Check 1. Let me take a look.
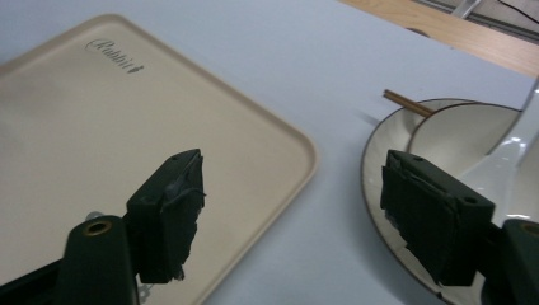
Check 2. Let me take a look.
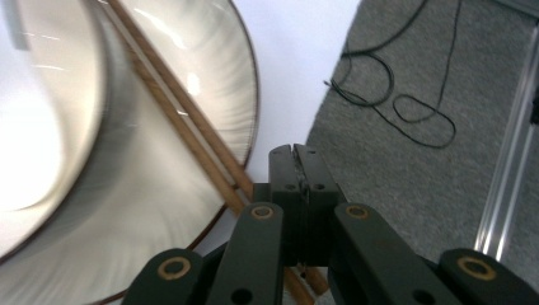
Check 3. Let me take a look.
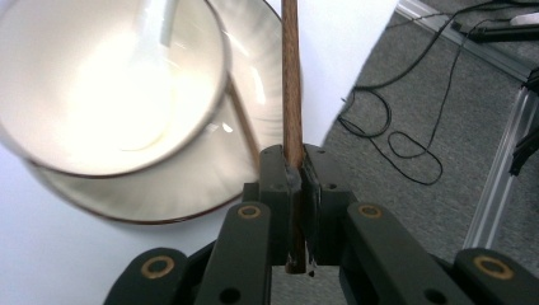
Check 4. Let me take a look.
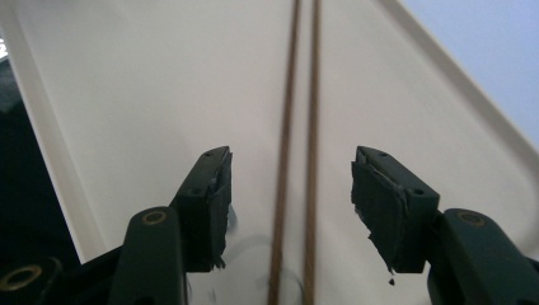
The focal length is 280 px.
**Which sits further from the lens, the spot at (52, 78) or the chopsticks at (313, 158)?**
spot at (52, 78)

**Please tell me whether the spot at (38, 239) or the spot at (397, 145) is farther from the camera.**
spot at (38, 239)

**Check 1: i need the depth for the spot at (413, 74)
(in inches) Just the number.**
12.4

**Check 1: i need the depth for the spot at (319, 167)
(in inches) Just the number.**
10.2

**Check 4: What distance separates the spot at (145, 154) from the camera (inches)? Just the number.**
7.6

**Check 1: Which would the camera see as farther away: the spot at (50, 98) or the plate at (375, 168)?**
spot at (50, 98)

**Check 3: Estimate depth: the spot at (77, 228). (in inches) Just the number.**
7.2

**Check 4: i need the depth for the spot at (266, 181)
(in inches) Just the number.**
7.1

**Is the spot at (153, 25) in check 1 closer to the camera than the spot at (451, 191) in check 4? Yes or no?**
no

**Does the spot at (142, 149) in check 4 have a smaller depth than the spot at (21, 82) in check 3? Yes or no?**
no

